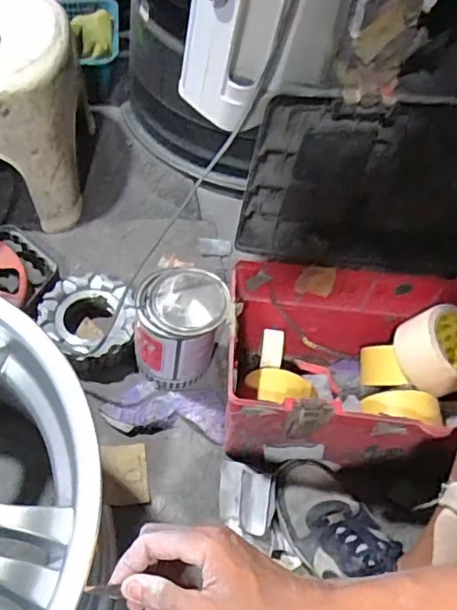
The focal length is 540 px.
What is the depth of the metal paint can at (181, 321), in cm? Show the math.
Edge pixels: (180, 266), (179, 390)
Actual span ≈ 15.9 cm
Apparent span = √((180 − 179)² + (390 − 266)²) = 124 px
Depth = focal length × actual span ÷ apparent span = 540 × 15.9 ÷ 124 = 69.2 cm
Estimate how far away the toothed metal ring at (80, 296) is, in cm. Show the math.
Edge pixels: (36, 315), (135, 315)
Actual span ≈ 13.7 cm
Apparent span = 135 − 36 = 99 px
Depth = focal length × actual span ÷ apparent span = 540 × 13.7 ÷ 99 = 74.7 cm
